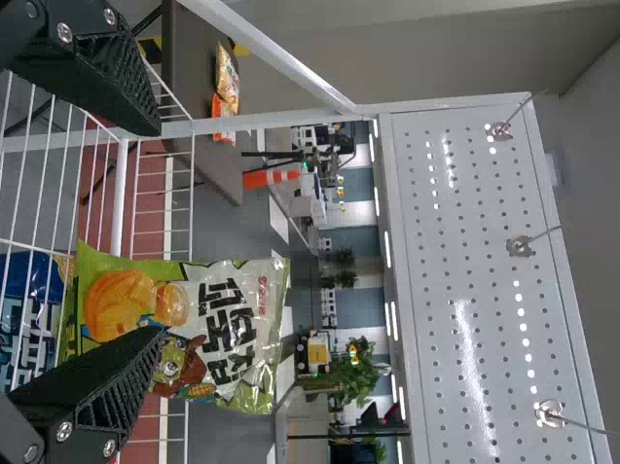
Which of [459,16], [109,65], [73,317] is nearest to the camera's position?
[109,65]

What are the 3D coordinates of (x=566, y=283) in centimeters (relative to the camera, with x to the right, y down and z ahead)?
(30.0, 6.0, 44.1)

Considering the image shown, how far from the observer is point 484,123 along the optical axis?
0.49 meters

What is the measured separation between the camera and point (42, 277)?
40.8 centimetres

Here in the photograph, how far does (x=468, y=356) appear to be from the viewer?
41.1cm

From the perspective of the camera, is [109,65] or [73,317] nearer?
[109,65]

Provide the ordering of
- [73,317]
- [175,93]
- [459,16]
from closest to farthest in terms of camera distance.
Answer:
[73,317]
[175,93]
[459,16]

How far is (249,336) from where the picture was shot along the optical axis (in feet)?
1.33

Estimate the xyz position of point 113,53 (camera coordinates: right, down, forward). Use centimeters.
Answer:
(-6.1, -5.5, 11.7)

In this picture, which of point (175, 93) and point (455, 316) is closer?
point (455, 316)

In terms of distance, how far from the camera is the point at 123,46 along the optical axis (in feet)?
0.40

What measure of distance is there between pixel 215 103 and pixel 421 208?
1.16 m

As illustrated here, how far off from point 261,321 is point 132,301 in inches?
5.08

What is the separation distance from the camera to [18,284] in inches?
15.59

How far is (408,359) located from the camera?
1.331 ft

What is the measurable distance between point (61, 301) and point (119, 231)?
0.10 m

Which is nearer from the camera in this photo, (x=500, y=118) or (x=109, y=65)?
(x=109, y=65)

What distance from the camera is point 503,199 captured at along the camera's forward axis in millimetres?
468

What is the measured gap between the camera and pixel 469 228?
17.97 inches

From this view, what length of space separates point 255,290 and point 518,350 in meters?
0.29

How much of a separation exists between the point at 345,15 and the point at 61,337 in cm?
193.6

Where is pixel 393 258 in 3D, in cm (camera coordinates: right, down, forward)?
(9.7, 3.0, 44.4)

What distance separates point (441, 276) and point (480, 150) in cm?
17.6
